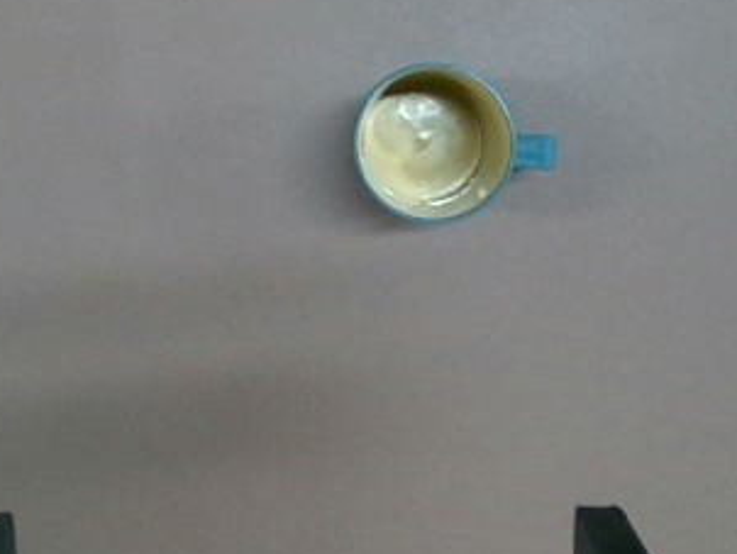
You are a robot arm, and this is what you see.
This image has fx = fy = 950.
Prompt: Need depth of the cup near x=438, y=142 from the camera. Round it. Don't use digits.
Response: fifty-six centimetres

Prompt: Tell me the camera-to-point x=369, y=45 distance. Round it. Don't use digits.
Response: fifty-five centimetres

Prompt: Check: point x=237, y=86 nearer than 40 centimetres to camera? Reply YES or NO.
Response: NO

